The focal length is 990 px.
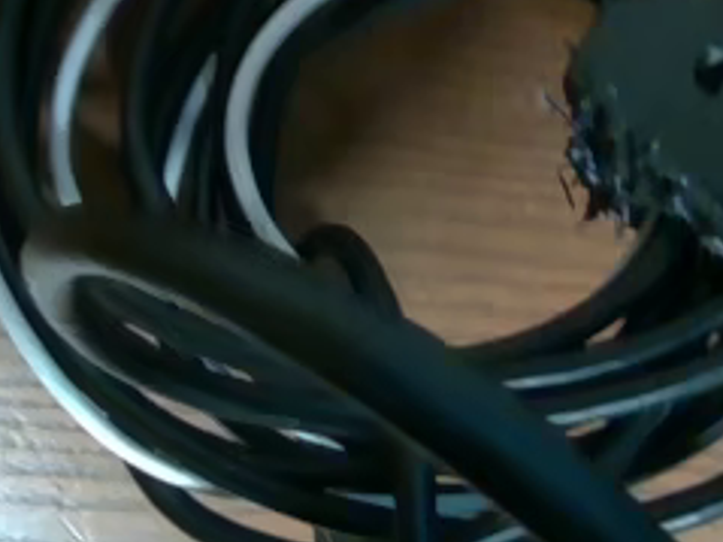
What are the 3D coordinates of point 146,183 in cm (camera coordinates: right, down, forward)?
(-3.2, -1.3, 14.4)

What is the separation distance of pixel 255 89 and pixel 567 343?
5.7 centimetres

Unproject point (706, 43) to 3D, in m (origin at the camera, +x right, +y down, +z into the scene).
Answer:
(0.041, -0.027, 0.124)

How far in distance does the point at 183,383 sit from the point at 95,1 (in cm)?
6.0

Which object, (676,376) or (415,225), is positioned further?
(415,225)

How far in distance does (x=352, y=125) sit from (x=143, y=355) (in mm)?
71

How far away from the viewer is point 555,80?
0.187 meters

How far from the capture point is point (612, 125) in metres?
0.124

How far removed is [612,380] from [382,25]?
0.265 feet

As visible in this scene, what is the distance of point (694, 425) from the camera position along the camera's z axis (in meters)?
0.124

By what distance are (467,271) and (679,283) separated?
0.065m

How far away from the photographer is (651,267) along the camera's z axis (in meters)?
0.125

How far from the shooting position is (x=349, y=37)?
0.167 meters

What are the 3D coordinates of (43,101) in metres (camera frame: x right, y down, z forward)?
(-0.047, -0.025, 0.143)

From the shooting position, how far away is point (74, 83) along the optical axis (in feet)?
0.460

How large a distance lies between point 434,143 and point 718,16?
0.063 meters

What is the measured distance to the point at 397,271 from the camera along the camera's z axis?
0.593 ft

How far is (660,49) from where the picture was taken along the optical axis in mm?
125

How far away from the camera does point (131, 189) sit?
0.145 meters
